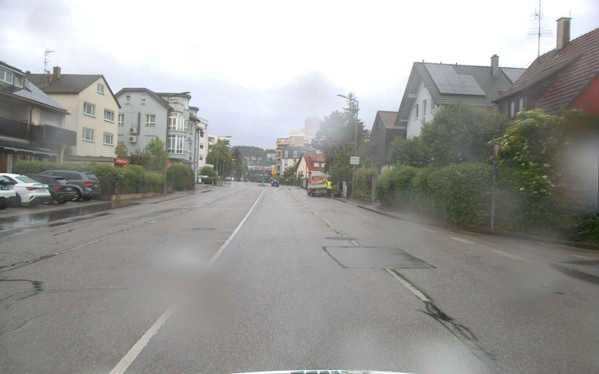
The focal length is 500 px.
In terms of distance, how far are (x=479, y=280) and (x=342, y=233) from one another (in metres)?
7.24

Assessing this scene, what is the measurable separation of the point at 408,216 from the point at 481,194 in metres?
3.71

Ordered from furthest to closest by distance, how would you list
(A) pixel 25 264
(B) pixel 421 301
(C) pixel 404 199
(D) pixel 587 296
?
(C) pixel 404 199
(A) pixel 25 264
(D) pixel 587 296
(B) pixel 421 301

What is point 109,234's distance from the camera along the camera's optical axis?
13812 mm

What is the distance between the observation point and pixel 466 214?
20.0 metres

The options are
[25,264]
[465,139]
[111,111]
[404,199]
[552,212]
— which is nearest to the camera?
[25,264]

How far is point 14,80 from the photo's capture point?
4054cm

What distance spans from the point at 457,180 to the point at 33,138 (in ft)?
114

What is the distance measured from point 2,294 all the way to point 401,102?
135 feet

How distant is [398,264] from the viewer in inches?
379

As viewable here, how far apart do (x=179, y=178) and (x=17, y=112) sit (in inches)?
729

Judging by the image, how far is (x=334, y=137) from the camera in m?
70.0

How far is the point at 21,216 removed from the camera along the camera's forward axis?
73.0 feet

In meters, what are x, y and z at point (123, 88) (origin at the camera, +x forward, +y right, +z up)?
(69.14, -24.86, 12.44)

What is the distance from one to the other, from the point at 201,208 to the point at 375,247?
15544 mm

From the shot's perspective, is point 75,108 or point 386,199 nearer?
point 386,199

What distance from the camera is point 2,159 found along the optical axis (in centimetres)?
3728

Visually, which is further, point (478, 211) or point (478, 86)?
point (478, 86)

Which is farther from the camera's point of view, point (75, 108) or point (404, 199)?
point (75, 108)

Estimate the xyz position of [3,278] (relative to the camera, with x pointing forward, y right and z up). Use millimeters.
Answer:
(7903, -4715, -1413)

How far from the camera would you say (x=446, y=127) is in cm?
2170

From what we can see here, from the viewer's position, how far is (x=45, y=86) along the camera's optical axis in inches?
2183

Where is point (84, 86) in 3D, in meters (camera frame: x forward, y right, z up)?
(54.86, -23.93, 10.16)
